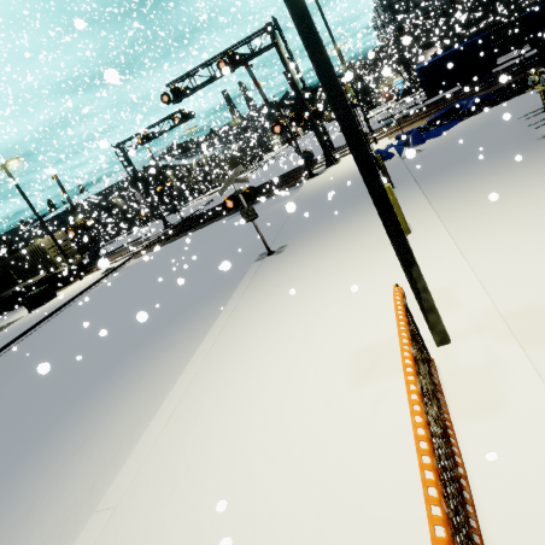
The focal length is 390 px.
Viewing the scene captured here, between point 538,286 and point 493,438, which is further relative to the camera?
point 538,286

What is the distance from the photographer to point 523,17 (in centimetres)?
1762

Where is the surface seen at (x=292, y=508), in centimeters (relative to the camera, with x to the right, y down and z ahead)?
(21, 214, 382)

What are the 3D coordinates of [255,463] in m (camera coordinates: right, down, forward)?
(-0.17, 2.08, 4.56)

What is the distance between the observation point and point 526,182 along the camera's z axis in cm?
772

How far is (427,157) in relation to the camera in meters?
14.0

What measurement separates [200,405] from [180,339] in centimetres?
400

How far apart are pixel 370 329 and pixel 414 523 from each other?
9.16 ft

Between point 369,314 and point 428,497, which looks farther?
point 369,314

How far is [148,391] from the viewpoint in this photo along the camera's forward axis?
8.31 metres

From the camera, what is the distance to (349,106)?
365 cm

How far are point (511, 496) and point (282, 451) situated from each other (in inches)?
91.1

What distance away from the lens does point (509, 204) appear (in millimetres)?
7231

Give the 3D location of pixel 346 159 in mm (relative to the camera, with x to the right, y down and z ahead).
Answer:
(4558, -6920, 22546)

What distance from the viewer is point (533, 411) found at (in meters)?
3.31

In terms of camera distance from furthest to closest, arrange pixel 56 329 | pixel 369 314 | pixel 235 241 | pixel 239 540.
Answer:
pixel 56 329 > pixel 235 241 > pixel 369 314 > pixel 239 540

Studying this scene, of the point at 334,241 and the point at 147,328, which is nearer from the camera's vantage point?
the point at 334,241

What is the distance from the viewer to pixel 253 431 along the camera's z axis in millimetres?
5054

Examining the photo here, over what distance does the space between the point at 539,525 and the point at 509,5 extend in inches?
2639

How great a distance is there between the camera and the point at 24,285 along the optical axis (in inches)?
1338

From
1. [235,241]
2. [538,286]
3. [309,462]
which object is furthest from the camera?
[235,241]

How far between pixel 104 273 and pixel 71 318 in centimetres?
909

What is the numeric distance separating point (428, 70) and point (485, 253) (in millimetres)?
18074
